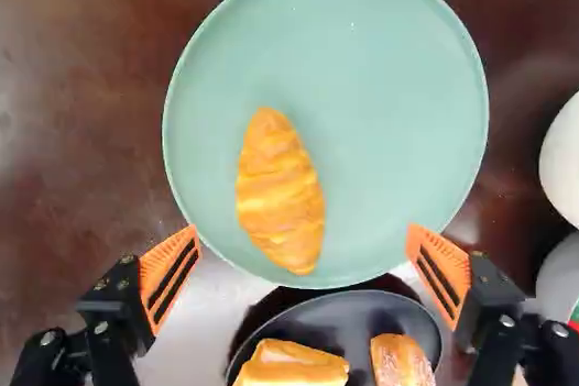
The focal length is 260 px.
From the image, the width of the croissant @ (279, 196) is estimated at 6 centimetres.
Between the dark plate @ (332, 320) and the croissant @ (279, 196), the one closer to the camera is the croissant.
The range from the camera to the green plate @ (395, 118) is 22 centimetres.
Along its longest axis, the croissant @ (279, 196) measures 12 centimetres.
